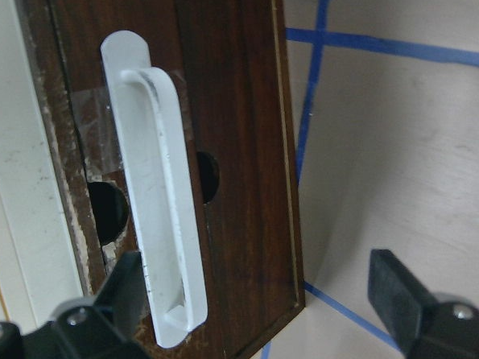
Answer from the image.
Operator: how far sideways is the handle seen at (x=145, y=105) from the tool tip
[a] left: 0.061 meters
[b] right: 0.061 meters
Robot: a
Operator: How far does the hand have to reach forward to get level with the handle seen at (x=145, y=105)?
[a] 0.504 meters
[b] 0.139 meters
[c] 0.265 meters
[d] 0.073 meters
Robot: d
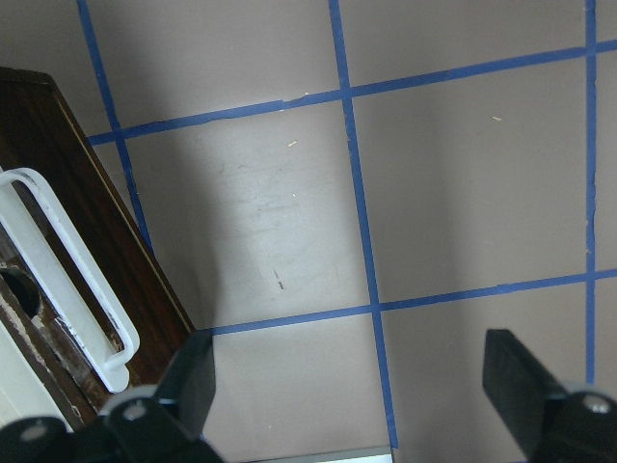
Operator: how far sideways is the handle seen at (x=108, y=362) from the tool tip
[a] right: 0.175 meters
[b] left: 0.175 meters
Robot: b
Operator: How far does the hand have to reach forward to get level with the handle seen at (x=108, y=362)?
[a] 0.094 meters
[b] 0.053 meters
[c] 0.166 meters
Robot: c
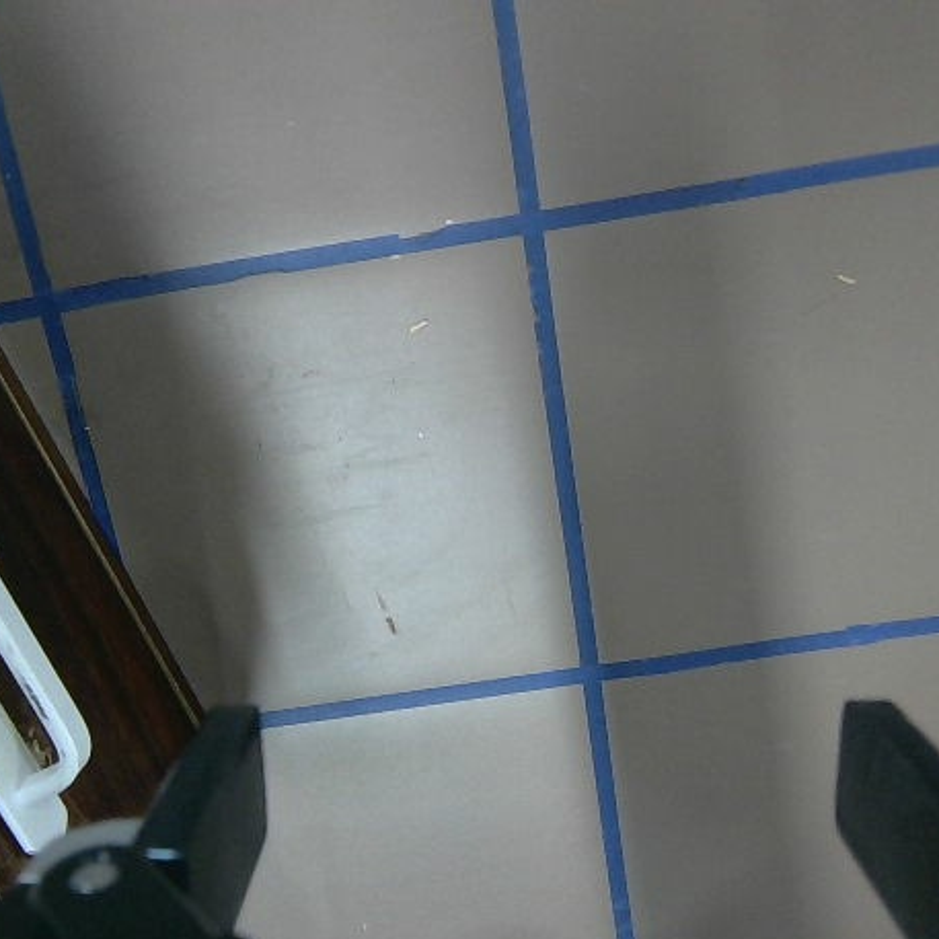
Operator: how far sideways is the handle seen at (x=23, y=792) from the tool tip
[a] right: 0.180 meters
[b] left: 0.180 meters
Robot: b
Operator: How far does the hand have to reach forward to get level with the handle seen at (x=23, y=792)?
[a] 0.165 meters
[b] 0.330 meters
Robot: a
